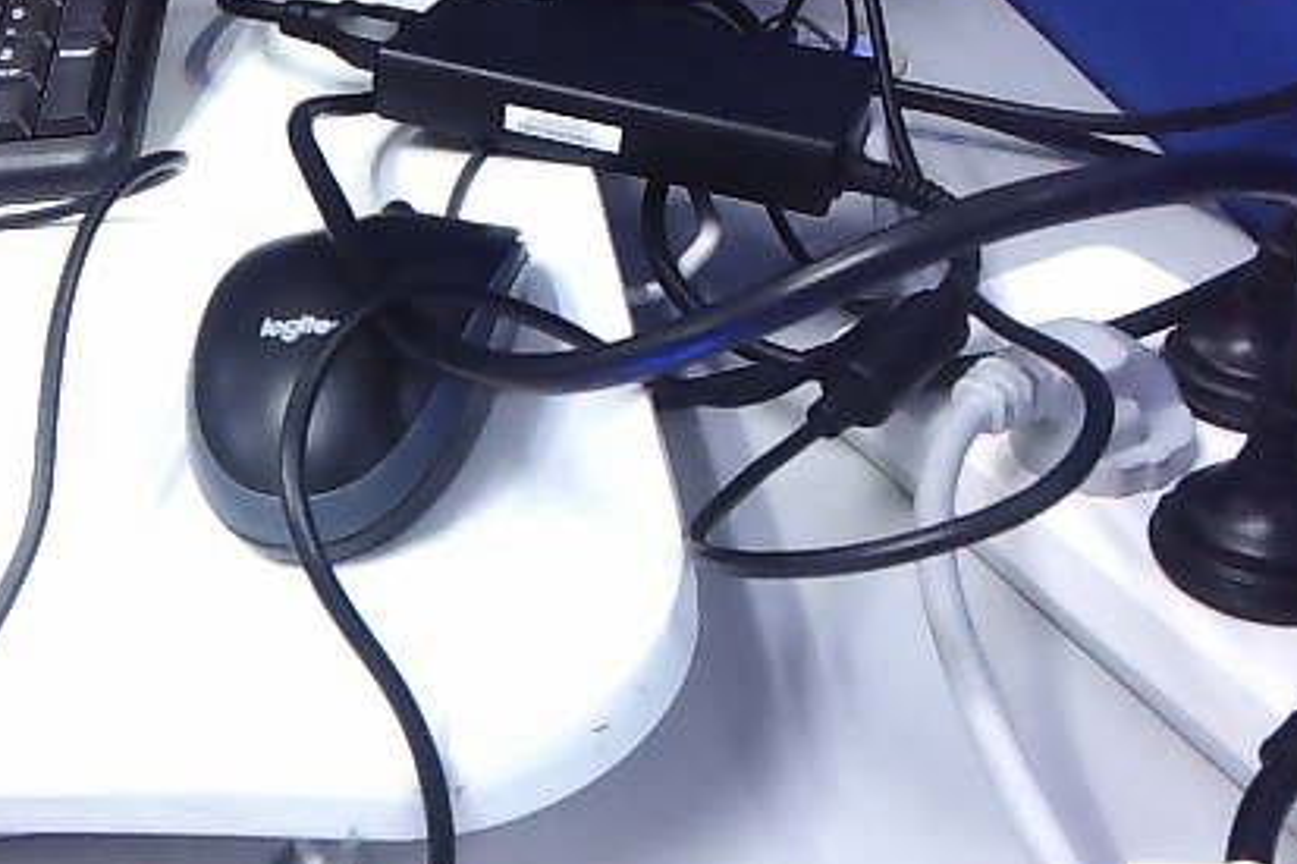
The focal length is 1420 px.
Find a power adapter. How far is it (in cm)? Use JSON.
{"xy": [642, 89], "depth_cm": 37.7}
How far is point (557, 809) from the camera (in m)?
0.263
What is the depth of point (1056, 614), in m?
0.281
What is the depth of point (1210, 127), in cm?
42.0
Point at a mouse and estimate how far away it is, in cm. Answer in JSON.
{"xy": [397, 425], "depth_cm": 25.5}
